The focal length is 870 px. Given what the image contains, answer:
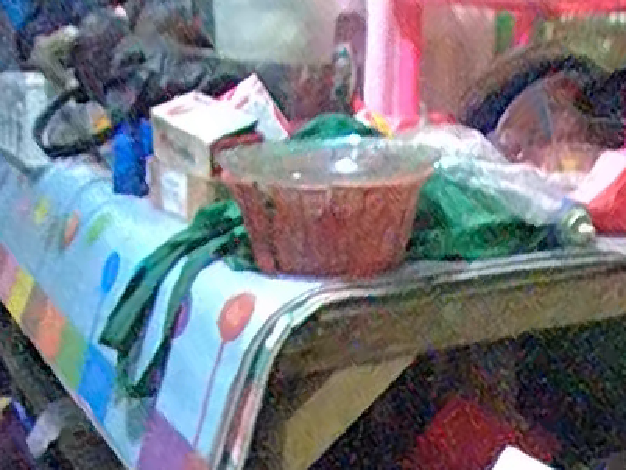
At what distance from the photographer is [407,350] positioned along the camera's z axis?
809 millimetres

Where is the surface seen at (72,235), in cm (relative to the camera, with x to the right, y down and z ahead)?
(-32.9, 0.1, 119.2)

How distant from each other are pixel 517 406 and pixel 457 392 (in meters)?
0.101

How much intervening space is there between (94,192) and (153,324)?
504 millimetres

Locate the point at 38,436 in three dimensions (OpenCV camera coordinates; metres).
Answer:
(-0.415, 0.305, 1.321)

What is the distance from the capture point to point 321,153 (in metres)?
0.874

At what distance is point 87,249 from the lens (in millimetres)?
1180

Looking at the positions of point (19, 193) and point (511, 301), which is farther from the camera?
point (19, 193)

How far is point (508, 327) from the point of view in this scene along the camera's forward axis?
2.924 ft

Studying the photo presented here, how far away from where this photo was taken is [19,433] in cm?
130.0

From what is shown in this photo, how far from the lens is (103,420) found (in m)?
0.933

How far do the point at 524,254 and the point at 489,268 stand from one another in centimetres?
4.8

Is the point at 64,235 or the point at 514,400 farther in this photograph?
the point at 64,235

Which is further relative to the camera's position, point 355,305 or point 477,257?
point 477,257

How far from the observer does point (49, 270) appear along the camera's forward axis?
126.4 cm

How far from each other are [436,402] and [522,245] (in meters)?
0.181

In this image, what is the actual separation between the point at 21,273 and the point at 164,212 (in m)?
0.320

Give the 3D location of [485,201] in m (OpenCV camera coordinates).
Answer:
(0.171, -0.033, 0.861)

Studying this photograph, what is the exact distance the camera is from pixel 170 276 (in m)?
0.890

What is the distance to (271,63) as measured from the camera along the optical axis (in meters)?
1.242

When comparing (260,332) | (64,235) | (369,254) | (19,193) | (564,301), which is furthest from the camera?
(19,193)

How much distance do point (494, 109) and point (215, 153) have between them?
0.412m

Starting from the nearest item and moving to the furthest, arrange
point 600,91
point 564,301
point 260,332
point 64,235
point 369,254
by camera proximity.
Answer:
point 260,332 → point 369,254 → point 564,301 → point 600,91 → point 64,235
